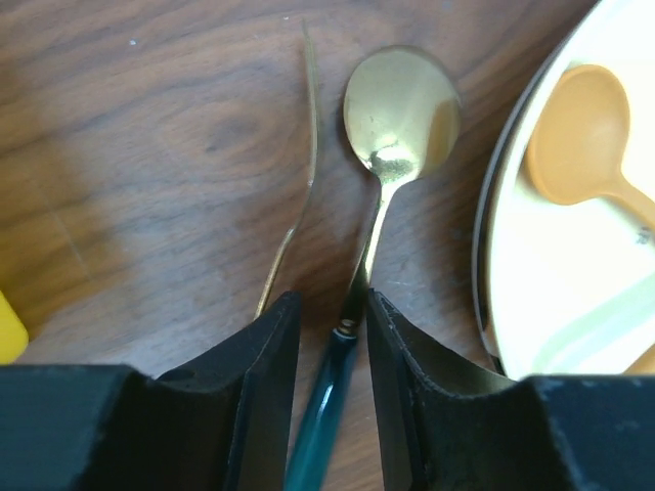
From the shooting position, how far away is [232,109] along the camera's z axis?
0.449 ft

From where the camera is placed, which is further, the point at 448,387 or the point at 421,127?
the point at 421,127

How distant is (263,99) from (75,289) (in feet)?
0.315

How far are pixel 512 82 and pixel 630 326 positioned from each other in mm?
102

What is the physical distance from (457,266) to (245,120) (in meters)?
0.096

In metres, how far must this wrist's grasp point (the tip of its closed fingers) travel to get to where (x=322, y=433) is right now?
0.051

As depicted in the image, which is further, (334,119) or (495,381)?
(334,119)

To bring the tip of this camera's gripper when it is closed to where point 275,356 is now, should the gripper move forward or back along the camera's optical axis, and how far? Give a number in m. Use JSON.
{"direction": "back", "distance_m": 0.058}

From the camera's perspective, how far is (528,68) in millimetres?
144

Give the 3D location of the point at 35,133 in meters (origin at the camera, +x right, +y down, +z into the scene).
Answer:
(-0.100, -0.039, 0.132)

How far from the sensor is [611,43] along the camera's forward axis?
12.3 centimetres

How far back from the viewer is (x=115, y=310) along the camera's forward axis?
0.147 m

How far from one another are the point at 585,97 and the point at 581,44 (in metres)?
0.017

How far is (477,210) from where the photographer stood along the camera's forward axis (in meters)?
0.143

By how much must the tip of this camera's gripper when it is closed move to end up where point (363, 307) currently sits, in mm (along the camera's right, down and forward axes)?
(12, 3, 3)

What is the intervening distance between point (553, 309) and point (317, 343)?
8.9 centimetres

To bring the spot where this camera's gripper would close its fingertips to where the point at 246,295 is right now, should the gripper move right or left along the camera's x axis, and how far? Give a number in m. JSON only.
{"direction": "left", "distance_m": 0.032}

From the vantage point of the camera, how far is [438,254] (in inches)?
6.12

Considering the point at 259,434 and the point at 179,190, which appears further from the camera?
the point at 179,190

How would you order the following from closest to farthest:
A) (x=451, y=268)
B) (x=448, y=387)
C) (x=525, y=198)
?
(x=448, y=387)
(x=525, y=198)
(x=451, y=268)

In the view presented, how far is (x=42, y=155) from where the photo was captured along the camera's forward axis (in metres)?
0.134

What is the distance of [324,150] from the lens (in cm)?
14.3

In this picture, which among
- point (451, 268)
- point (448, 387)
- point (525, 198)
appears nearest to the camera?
point (448, 387)

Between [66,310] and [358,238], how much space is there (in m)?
0.110

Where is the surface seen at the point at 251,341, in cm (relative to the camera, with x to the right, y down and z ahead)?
(-2.0, 2.1, 9.6)

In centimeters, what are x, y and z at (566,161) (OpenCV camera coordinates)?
(7.5, -3.0, 13.0)

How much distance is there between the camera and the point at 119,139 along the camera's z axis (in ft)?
0.443
